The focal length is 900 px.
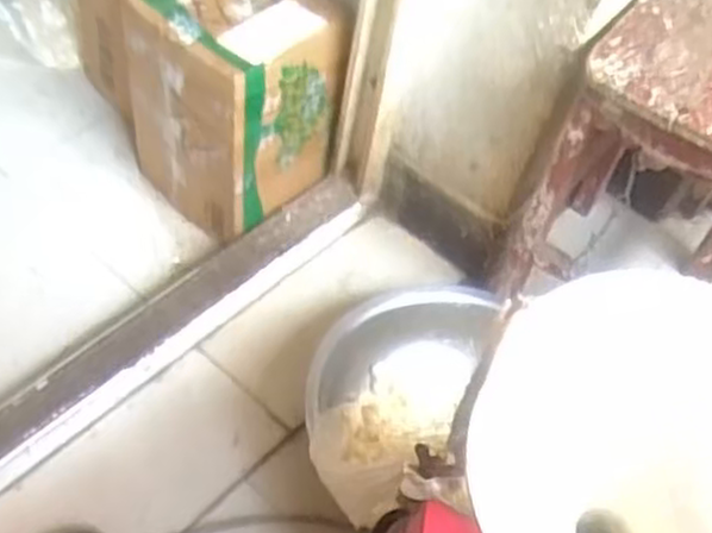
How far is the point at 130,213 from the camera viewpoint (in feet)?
4.27

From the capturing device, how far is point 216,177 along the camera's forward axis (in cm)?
121.0

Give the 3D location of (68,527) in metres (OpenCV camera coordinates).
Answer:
(-0.326, 0.297, 1.008)

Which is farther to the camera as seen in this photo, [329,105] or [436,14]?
[329,105]

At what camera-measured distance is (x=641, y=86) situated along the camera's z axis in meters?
0.93

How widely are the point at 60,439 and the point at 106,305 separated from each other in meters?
0.23

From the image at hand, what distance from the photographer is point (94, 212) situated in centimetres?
130.2

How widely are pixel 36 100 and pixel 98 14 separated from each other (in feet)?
0.70

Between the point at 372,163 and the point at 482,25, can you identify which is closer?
the point at 482,25

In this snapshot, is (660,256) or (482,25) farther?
(660,256)

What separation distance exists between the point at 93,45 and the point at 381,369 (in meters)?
0.68

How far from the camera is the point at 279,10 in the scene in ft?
3.78

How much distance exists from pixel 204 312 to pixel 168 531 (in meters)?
0.28

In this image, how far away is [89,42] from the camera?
4.577ft

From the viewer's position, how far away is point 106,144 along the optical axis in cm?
139.3

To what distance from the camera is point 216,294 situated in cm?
117.3

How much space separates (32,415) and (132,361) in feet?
0.43

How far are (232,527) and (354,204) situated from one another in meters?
0.50

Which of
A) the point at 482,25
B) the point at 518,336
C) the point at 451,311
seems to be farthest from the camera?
the point at 451,311

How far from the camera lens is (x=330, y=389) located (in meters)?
1.09

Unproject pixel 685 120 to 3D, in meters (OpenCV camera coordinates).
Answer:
(0.329, -0.145, 0.916)

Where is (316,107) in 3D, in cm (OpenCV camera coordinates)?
(-5.4, -21.3, 121.3)

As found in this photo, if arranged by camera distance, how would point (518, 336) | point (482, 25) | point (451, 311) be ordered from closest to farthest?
point (518, 336)
point (482, 25)
point (451, 311)
